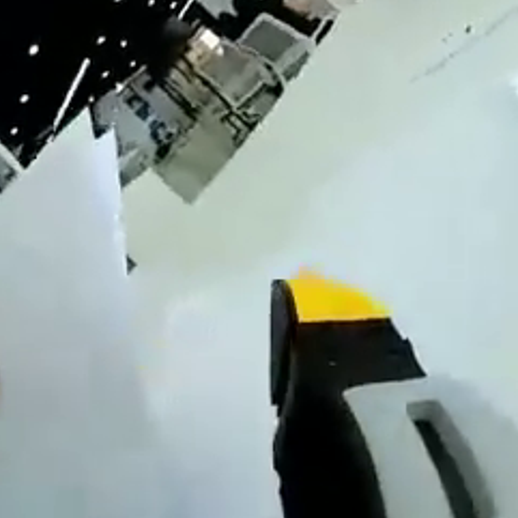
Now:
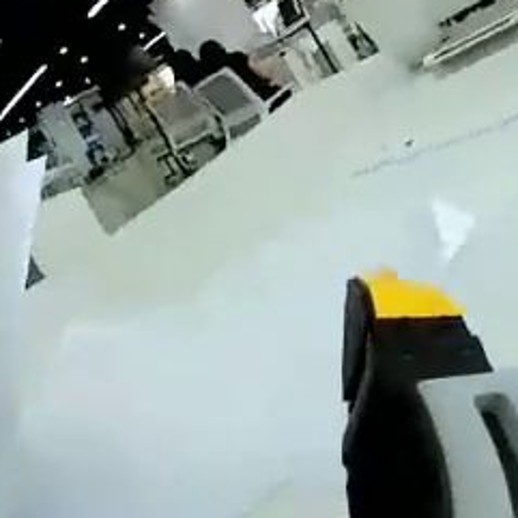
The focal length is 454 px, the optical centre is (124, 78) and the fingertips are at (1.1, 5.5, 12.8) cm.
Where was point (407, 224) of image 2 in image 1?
[489, 108]
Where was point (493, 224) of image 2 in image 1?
out of view
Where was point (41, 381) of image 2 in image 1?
[161, 366]
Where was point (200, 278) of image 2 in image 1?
[293, 222]
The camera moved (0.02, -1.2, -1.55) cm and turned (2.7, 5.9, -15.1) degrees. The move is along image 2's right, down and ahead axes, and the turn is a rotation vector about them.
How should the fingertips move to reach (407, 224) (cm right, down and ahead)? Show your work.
Same point in image 1: (489, 108)
Lens distortion: too large to triangulate
Depth by eye: about 23.7 cm
Right of the camera: about 18.0 cm
Down from the camera: about 9.3 cm
From the fingertips = (right, down, depth) - fingertips = (18.0, 9.3, 23.7) - (1.1, 5.5, 12.8) = (16.9, 3.8, 10.9) cm
Is that point where the fingertips would close? no
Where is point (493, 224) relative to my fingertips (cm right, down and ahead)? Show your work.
Same point in image 1: out of view, so can't triangulate
Depth by eye: about 17.1 cm
Right of the camera: about 19.5 cm
Down from the camera: about 7.7 cm
From the fingertips = (right, down, depth) - fingertips = (19.5, 7.7, 17.1) - (1.1, 5.5, 12.8) = (18.4, 2.2, 4.3) cm
Is that point where the fingertips would close? no
